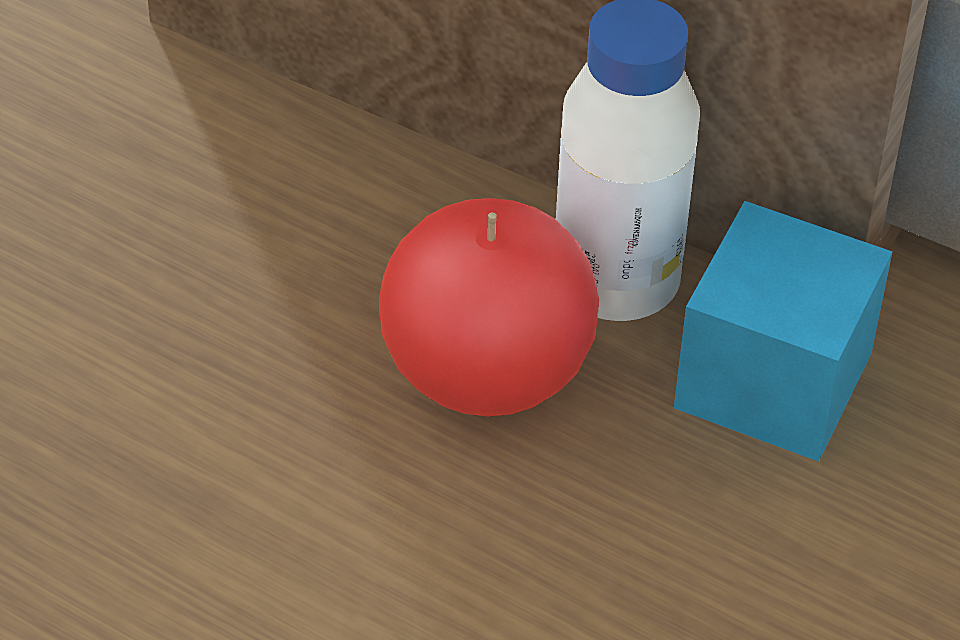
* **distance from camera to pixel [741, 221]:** 0.835 meters.
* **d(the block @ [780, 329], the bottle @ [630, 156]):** 0.070 meters.
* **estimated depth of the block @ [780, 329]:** 0.806 meters.
